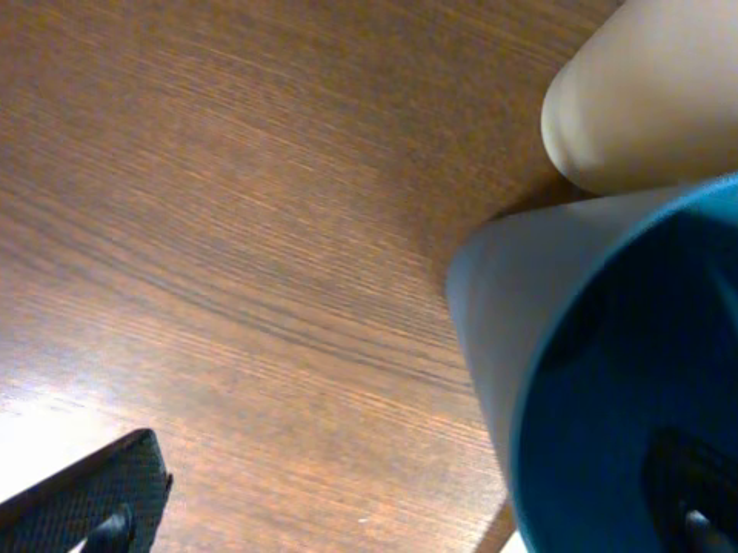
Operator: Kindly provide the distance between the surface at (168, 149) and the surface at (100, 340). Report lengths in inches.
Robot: 3.9 in
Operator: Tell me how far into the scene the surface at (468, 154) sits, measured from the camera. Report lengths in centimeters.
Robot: 23.3 cm
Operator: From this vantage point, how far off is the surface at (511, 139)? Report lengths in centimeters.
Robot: 23.1 cm
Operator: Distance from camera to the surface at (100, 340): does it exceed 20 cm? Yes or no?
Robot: yes
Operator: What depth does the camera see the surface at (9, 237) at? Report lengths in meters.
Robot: 0.248 m
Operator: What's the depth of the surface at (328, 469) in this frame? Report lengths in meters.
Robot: 0.258 m
